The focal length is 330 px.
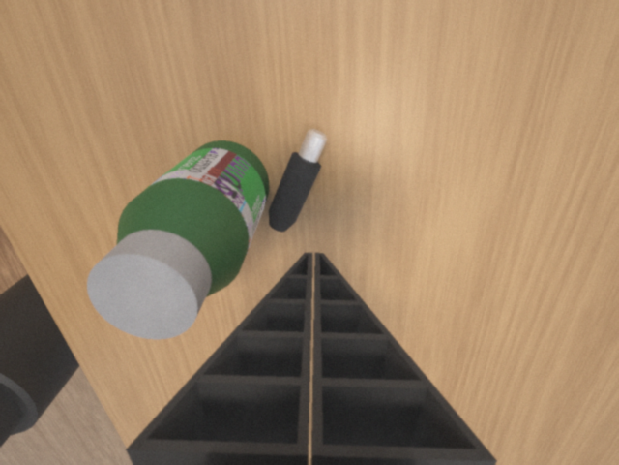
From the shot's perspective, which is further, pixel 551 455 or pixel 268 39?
pixel 551 455

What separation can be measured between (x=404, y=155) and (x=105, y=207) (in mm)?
161

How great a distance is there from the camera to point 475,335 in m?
0.22

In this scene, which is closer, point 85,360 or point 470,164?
point 470,164

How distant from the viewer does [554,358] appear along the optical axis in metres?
0.22

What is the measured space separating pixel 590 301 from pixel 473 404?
11.1 cm

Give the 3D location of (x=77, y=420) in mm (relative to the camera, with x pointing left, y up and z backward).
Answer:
(1034, -839, -1473)

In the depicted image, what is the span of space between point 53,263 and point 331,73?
195 millimetres

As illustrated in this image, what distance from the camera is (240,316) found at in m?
0.21

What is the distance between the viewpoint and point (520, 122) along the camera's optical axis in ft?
0.50

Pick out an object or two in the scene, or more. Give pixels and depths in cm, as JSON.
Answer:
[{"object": "bottle", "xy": [181, 241], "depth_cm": 9.4}, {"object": "plug", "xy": [297, 182], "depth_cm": 15.3}]

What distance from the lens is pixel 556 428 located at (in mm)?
260

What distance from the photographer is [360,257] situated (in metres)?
0.19

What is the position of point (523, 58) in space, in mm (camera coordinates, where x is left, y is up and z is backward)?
(-90, 73, -139)

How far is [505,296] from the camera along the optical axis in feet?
0.66

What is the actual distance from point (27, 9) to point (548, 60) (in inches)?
8.63

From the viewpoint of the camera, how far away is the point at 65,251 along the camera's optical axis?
19.5cm

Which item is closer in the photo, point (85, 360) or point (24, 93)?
point (24, 93)
